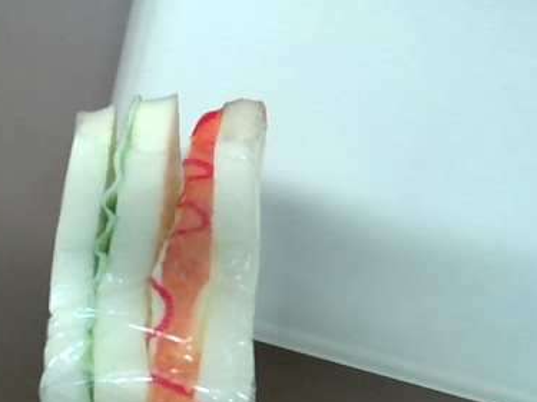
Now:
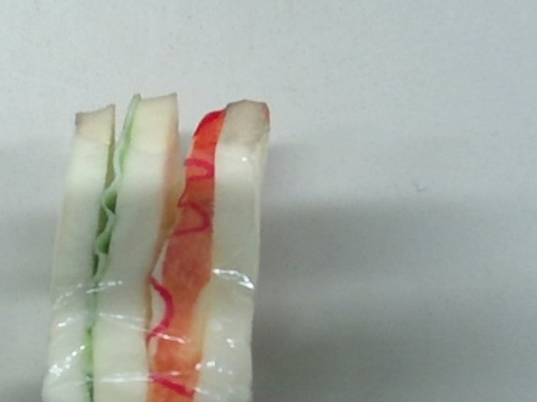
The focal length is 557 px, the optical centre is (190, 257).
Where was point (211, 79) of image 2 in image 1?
[473, 71]
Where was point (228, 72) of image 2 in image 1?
[485, 70]
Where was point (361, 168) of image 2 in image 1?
out of view
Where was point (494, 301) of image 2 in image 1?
out of view
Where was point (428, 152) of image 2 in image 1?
out of view
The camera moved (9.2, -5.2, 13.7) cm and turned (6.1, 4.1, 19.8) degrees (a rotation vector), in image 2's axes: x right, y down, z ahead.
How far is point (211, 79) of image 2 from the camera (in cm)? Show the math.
Same point in image 1: (473, 71)
Lens distortion: small
With the camera's turn undone = (473, 71) rotated by (-6.1, -4.1, -19.8) degrees = (352, 66)
Parallax in x = 352 - 211 = 141 px
Pixels from centre = 352 - 190 = 162 px
Depth = (focal length · move right - pixels from centre · move ahead) / parallax = (557 · 9.2 - 162 · 13.7) / 141 = (5124.4 - 2219.4) / 141 = 2905 / 141 = 20.6 cm
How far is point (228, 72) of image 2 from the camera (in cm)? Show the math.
Same point in image 1: (485, 70)
Lens distortion: small
With the camera's turn undone = (485, 70) rotated by (-6.1, -4.1, -19.8) degrees = (362, 62)
Parallax in x = 362 - 228 = 134 px
Pixels from centre = 362 - 190 = 172 px
Depth = (focal length · move right - pixels from centre · move ahead) / parallax = (557 · 9.2 - 172 · 13.7) / 134 = (5124.4 - 2356.4) / 134 = 2768 / 134 = 20.7 cm
